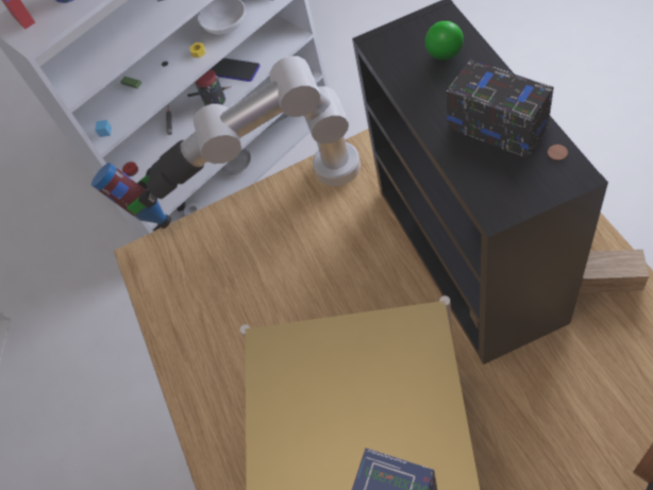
Q1. which is nearer, the block at (615,271) or the ball at (444,40)
Tell me briefly.
A1. It looks like the ball is nearer.

Q2. which is nearer, the surface at (38,173) or the surface at (47,320)
Tell me briefly.
A2. It looks like the surface at (47,320) is nearer.

Q3. which is nearer, the surface at (643,265) or the surface at (531,115)
Tell me briefly.
A3. It looks like the surface at (531,115) is nearer.

Q4. which is nearer, the surface at (547,437) or the surface at (147,224)
Tell me briefly.
A4. It looks like the surface at (547,437) is nearer.

Q5. Give the depth of the surface at (630,283) relative to the camera. Use feet. Tell me briefly.
A5. 4.1 ft.

